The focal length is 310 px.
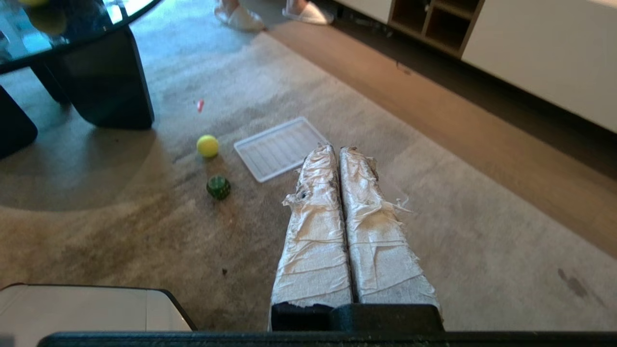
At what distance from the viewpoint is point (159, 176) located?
0.93 m

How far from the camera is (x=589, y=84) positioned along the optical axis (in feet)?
3.16

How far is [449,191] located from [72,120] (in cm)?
129.9

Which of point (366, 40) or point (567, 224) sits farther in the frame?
point (366, 40)

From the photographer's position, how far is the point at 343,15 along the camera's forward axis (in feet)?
5.59

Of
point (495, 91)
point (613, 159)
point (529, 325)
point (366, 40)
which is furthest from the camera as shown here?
point (366, 40)

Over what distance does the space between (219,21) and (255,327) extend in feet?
5.02

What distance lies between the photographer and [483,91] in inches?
51.01

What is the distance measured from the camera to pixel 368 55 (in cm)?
145.8

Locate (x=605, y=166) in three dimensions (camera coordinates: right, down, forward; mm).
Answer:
(1015, -31, 1044)

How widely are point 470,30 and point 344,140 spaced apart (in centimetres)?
65.6

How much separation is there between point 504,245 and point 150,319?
0.85 meters

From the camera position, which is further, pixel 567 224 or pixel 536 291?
pixel 567 224

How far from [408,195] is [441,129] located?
0.36 metres

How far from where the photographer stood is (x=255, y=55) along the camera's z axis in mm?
1409

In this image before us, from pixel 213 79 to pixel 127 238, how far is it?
0.74m

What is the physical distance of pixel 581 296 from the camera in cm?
74.7

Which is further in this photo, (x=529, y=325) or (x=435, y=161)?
(x=435, y=161)

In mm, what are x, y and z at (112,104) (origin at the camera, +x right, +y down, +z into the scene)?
(-632, -228, 987)

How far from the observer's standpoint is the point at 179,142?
102.6 cm

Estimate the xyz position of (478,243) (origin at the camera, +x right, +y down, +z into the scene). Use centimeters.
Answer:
(45.7, 18.5, 82.7)

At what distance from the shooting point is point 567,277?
77.5 centimetres

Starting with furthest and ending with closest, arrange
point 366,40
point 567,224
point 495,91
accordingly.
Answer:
point 366,40, point 495,91, point 567,224
